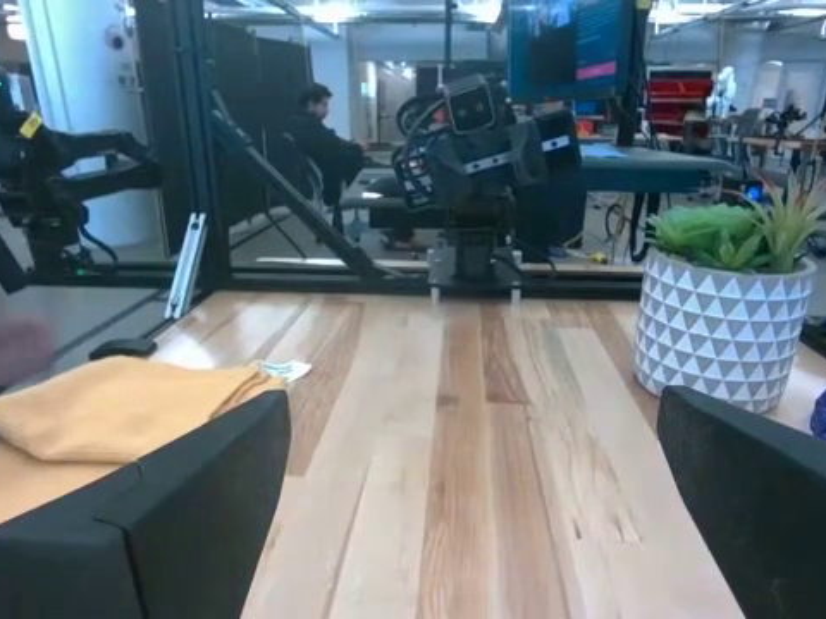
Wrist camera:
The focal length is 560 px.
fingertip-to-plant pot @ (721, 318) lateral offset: Right 22.4 cm.
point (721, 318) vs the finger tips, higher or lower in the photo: Higher.
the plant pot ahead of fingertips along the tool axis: 31.5 cm.
